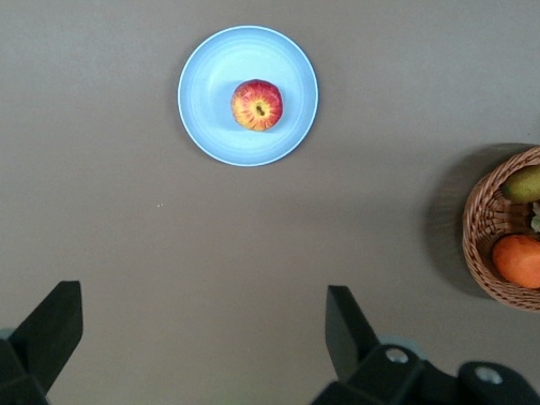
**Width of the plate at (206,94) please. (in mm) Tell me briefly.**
202 millimetres, roughly.

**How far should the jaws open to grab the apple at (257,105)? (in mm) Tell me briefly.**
Around 68 millimetres, I'd say.

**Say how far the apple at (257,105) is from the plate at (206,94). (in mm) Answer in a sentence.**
It comes to 93 millimetres.

